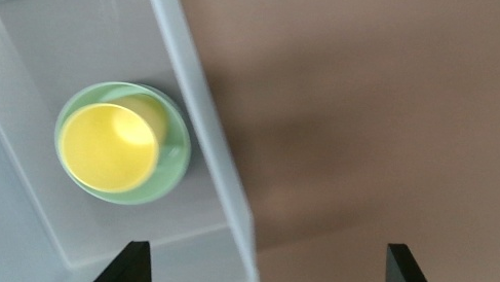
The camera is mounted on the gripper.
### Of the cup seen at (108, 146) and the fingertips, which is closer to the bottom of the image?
The fingertips.

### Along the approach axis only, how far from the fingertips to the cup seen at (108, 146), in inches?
7.0

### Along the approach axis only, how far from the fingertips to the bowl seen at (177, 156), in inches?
8.4

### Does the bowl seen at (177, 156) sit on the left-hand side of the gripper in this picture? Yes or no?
Yes.

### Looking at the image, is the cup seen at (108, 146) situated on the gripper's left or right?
left

